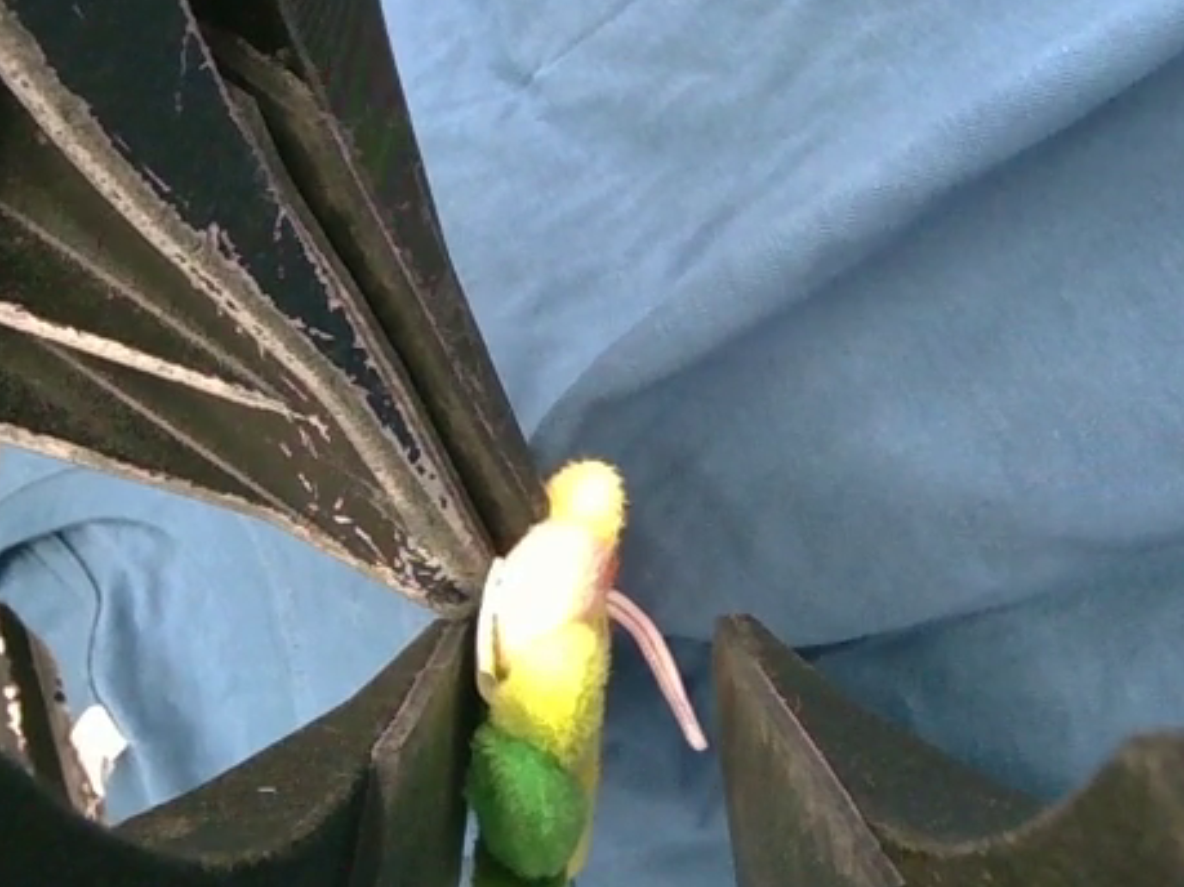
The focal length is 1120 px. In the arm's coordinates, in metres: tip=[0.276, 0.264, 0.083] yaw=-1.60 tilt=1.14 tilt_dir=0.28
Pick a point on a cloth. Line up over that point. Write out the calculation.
Cloth: pixel (1045, 78)
Where the gripper would land: (806, 648)
Offset right in the image ≈ 0.054 m
Offset up in the image ≈ 0.096 m
Image right, in the arm's axes = (cos(yaw), sin(yaw)) = (cos(-1.60), sin(-1.60)) = (-0.029, -1.000)
Image up, in the arm's axes = (-sin(yaw), cos(yaw)) = (1.000, -0.029)
Move = offset right * image right + offset up * image up = 0.054 * (-0.029, -1.000) + 0.096 * (1.000, -0.029) = (0.094, -0.057) m
Goal = tip + move = (0.276, 0.264) + (0.094, -0.057) = (0.370, 0.207) m
Length of the move = sqrt(0.094^2 + (-0.057)^2) = 0.110 m
Already lined up (within 0.02 m)? 0.110 >= 0.02, so no
